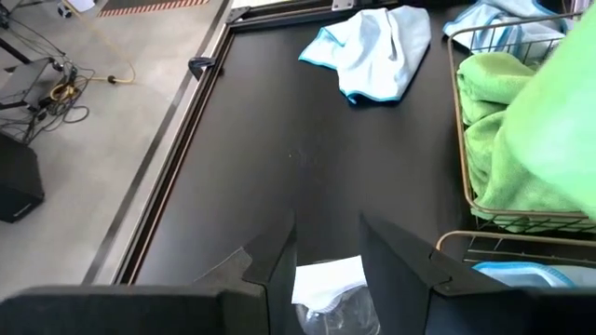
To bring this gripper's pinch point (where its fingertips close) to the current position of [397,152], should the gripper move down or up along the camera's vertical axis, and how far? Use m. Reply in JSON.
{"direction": "up", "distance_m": 0.050}

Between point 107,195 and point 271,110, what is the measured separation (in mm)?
1788

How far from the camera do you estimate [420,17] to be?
0.602 metres

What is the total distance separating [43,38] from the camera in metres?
3.225

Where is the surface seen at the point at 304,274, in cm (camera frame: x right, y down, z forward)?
(0.2, 7.1, 20.7)

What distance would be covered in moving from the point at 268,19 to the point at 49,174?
2.311m

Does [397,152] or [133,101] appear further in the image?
[133,101]

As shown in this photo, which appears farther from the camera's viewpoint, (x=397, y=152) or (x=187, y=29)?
(x=187, y=29)

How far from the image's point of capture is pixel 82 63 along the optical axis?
2.851m

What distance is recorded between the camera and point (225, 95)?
2.309 feet

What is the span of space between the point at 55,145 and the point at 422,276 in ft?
9.935

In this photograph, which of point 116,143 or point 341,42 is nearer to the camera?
point 341,42

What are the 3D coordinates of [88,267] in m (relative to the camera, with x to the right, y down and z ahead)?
(-1.209, 0.552, 1.704)

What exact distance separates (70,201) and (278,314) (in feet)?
8.161

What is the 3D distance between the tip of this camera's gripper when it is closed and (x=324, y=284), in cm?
11.3

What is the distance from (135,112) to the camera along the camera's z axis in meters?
2.274

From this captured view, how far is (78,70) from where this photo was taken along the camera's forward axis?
281.5 cm

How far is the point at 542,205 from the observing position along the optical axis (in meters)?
0.323

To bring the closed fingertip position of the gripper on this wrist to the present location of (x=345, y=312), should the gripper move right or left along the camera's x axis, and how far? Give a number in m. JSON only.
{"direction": "right", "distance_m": 0.028}

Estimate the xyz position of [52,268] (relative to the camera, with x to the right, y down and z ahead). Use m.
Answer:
(-1.474, 0.580, 1.772)

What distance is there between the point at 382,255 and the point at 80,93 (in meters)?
3.275

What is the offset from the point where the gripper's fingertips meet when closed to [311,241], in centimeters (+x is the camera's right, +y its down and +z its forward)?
(0.7, 9.2, 36.5)

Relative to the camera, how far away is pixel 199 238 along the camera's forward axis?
537 millimetres

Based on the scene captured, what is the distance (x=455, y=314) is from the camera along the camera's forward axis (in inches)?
1.98

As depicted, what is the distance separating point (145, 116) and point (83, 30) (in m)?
1.876

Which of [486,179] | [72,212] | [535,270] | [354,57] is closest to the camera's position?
[535,270]

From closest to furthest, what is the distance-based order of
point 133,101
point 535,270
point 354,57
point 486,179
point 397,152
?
point 535,270 → point 486,179 → point 397,152 → point 354,57 → point 133,101
